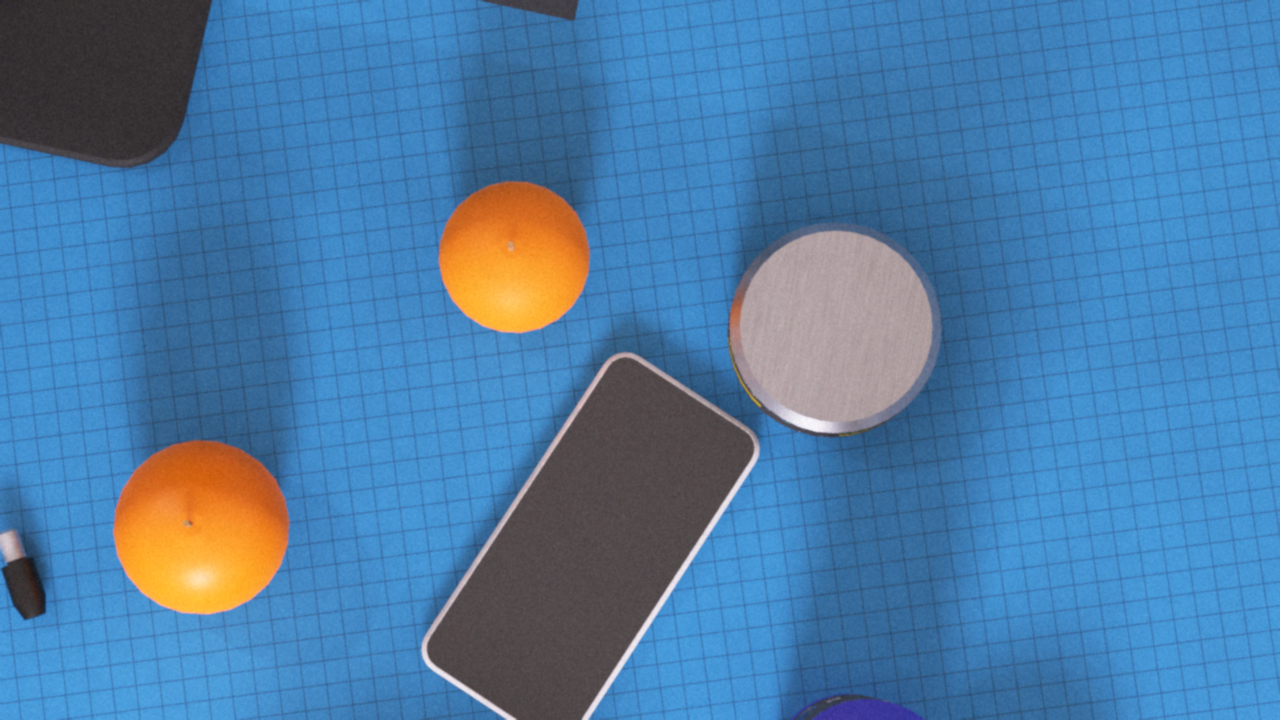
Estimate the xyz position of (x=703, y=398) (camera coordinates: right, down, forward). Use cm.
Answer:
(2.6, 1.6, 120.4)

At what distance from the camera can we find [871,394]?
1.175m

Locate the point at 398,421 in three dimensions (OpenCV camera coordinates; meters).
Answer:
(-0.099, 0.025, 1.209)

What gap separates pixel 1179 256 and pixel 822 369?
0.162 m

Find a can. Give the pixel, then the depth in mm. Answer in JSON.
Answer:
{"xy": [834, 329], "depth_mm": 1178}

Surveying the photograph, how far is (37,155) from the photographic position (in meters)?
1.219

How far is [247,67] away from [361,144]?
0.189ft

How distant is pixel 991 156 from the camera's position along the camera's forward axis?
122.0cm

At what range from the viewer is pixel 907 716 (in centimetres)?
108.2

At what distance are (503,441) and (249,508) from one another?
11.6 cm

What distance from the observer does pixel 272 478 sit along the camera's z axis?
1.171m

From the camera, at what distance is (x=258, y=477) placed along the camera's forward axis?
1.160m

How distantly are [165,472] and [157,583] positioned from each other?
0.043 m

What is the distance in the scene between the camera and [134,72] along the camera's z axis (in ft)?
3.978

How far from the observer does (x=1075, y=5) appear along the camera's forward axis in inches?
48.26
